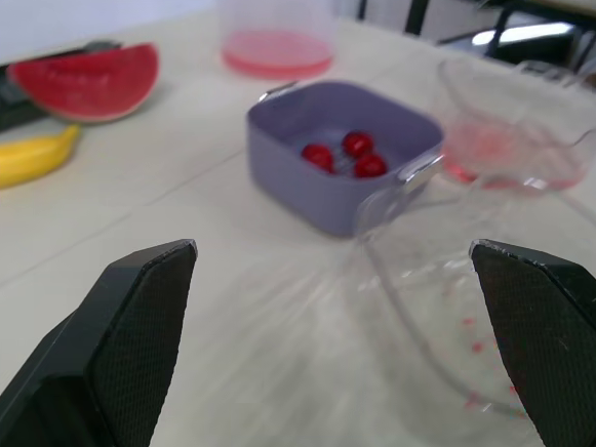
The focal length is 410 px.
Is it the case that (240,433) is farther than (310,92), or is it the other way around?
(310,92)

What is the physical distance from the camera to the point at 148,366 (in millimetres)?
70

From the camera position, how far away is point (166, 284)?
0.08 m

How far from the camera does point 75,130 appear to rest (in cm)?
39.2

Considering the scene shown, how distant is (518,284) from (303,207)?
24.4cm

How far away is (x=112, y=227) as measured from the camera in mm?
312

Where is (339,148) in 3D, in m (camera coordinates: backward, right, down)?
(-0.406, 0.042, -0.075)

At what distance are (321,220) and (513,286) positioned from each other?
0.761 feet

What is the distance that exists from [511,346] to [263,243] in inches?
9.24

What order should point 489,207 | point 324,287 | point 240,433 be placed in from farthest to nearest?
point 489,207, point 324,287, point 240,433

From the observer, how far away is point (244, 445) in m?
0.20

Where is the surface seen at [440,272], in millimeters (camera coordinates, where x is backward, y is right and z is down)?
(-290, 103, 35)

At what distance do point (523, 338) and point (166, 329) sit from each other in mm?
70

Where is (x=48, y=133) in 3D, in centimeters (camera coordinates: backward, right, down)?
(-41.2, -25.6, -9.2)

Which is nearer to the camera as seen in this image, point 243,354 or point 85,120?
point 243,354

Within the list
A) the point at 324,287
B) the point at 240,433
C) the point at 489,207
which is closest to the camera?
the point at 240,433

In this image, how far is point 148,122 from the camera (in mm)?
438

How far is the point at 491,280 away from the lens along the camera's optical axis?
9.3cm

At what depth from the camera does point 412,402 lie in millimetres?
215

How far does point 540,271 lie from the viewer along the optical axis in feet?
0.25

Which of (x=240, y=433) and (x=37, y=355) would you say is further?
(x=240, y=433)

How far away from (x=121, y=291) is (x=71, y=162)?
36.3cm

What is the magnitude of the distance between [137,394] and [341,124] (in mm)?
382
